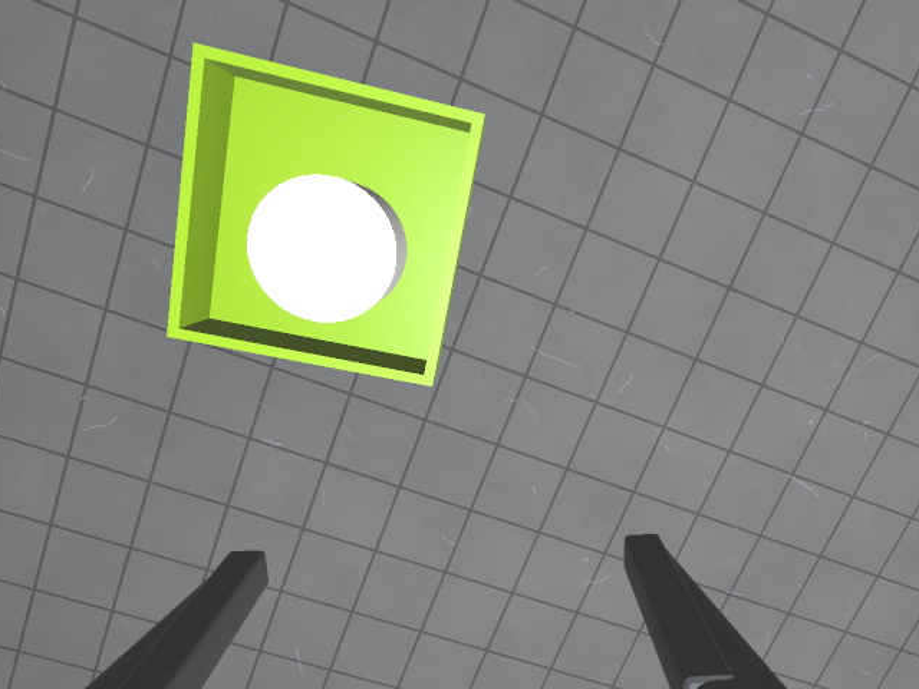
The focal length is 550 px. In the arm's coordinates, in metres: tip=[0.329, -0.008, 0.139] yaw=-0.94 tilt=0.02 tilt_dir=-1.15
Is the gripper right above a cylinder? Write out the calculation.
Cylinder: pixel (326, 247)
Where the gripper would land: (467, 367)
Error right in the picture ~ -0.045 m
Error up in the picture ~ 0.052 m
Picture right, in the arm's axes = (cos(yaw), sin(yaw)) = (cos(-0.94), sin(-0.94)) = (0.590, -0.808)
Picture up, in the arm's axes = (-sin(yaw), cos(yaw)) = (0.808, 0.590)
Move = error right * picture right + error up * picture up = -0.045 * (0.590, -0.808) + 0.052 * (0.808, 0.590) = (0.015, 0.067) m
Target = tip + move = (0.329, -0.008) + (0.015, 0.067) = (0.344, 0.059) m
Length of the move = sqrt(0.015**2 + 0.067**2) = 0.069 m
Lined up (within 0.02 m)? 0.069 >= 0.02, so no
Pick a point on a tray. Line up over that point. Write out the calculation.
Tray: pixel (318, 134)
Where the gripper would land: (467, 367)
Error right in the picture ~ -0.052 m
Error up in the picture ~ 0.093 m
Picture right, in the arm's axes = (cos(yaw), sin(yaw)) = (cos(-0.94), sin(-0.94)) = (0.590, -0.808)
Picture up, in the arm's axes = (-sin(yaw), cos(yaw)) = (0.808, 0.590)
Move = error right * picture right + error up * picture up = -0.052 * (0.590, -0.808) + 0.093 * (0.808, 0.590) = (0.044, 0.097) m
Target = tip + move = (0.329, -0.008) + (0.044, 0.097) = (0.373, 0.089) m
Length of the move = sqrt(0.044**2 + 0.097**2) = 0.107 m
Lined up before moving (within 0.02 m)? 0.107 >= 0.02, so no
